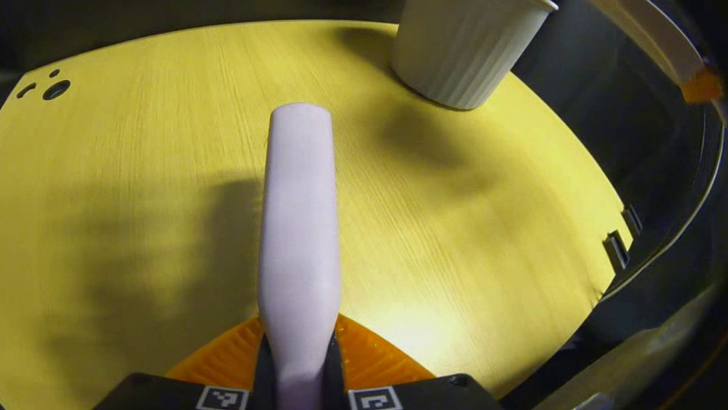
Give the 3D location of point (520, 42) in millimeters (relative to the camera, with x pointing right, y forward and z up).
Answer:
(213, 272, 216)

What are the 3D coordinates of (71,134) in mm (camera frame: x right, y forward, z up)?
(-323, 192, 87)

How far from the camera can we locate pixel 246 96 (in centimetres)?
29.0

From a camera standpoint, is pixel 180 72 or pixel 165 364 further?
pixel 180 72

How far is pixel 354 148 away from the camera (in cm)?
29.6

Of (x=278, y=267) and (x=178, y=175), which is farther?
(x=178, y=175)

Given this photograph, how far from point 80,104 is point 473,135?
52.7 centimetres

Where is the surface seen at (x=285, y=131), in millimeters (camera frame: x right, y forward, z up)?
(-39, 139, 42)

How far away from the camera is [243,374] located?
0.086 m

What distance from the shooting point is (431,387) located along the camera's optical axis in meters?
0.078

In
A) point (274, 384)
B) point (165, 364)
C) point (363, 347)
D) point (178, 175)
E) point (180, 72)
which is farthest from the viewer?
point (180, 72)

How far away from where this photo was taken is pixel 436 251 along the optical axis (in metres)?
0.263

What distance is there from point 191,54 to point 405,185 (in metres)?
0.352

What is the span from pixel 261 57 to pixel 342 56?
0.122 m

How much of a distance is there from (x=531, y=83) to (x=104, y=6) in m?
0.830

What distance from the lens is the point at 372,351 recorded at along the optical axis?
0.368 ft

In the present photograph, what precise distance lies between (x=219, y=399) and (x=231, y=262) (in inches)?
6.01

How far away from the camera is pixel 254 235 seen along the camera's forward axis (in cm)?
21.8

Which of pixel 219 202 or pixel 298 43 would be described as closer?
pixel 219 202

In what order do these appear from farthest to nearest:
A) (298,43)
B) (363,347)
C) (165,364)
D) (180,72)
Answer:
(298,43) → (180,72) → (165,364) → (363,347)

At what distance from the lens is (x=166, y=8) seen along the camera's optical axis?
0.239m

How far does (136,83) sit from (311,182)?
327 millimetres

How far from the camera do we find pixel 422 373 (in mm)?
95
